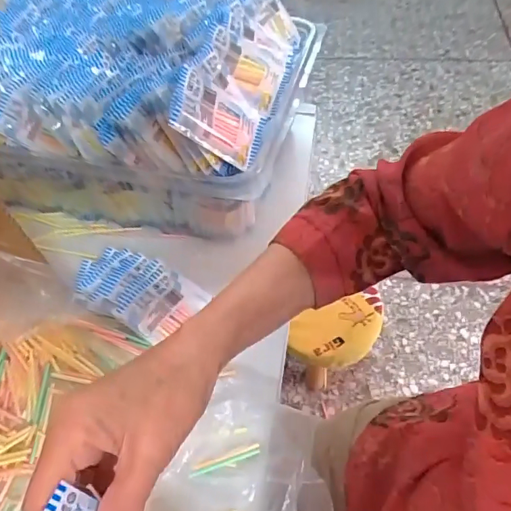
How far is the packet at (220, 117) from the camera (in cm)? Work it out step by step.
Opposite edges: (173, 92), (253, 140)
Real size ≈ 8.9 cm
Apparent size = √((253 − 173)² + (140 − 92)²) = 93 px
Focal length ≈ 450 px
Depth = focal length × real size ÷ apparent size = 450 × 8.9 ÷ 93 = 43.1 cm
